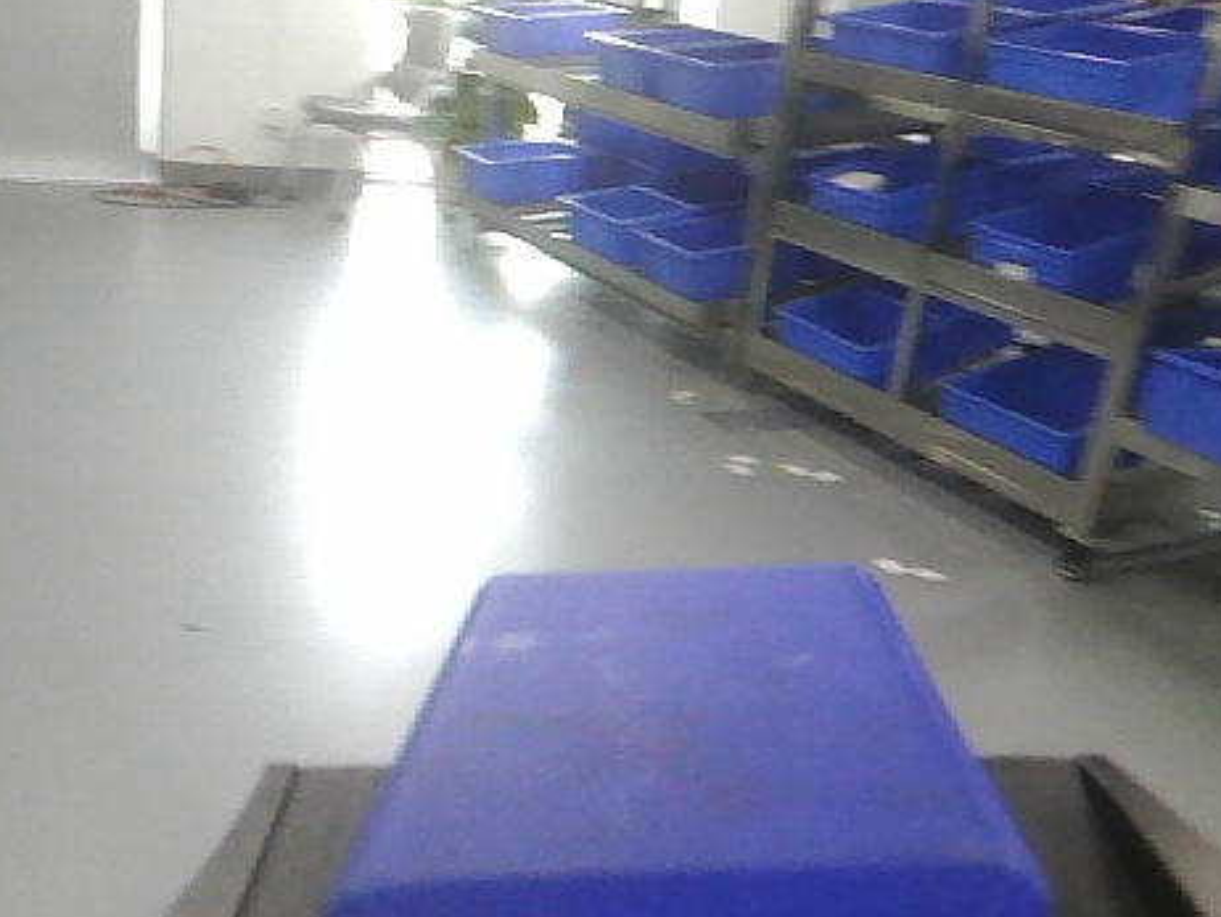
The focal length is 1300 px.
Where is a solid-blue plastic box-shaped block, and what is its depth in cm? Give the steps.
Location: (691, 894)
Endpoints: (344, 869), (1037, 869)
Size in the image = 1037 - 344 = 693 px
True size ≈ 4.0 cm
Depth = focal length * true size / size in the image = 1300 * 4.0 / 693 = 7.5 cm
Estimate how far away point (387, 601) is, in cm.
238.1
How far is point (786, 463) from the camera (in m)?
3.01
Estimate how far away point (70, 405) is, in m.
2.91
